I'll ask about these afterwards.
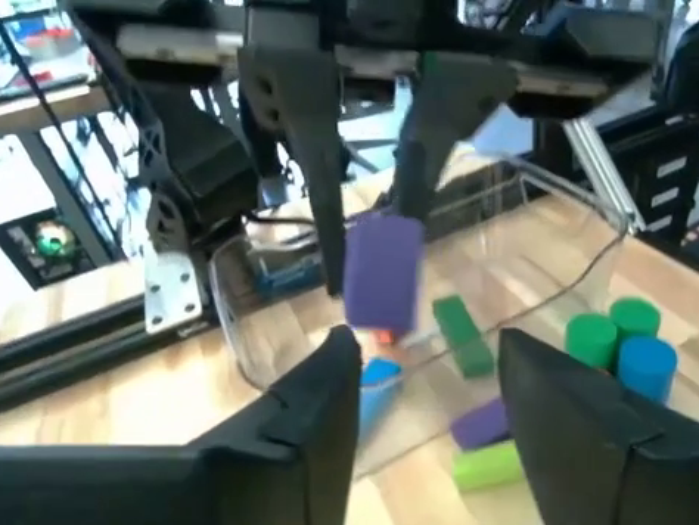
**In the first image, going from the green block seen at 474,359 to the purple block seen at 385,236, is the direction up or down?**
up

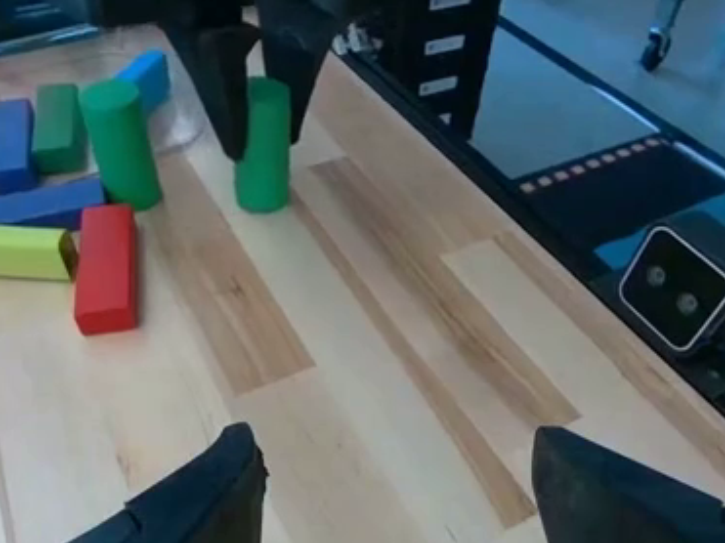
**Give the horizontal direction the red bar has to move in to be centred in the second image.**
right

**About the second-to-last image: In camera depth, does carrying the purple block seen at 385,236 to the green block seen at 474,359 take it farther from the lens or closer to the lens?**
farther

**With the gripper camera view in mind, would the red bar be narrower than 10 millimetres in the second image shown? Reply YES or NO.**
NO

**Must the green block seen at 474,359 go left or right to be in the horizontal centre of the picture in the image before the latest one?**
left

